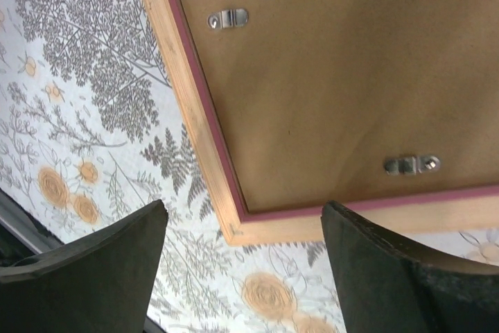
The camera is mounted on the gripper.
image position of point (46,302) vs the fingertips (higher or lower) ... lower
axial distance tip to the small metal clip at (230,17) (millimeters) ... 75
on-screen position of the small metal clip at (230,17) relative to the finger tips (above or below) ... above
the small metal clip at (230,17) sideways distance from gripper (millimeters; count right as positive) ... -7
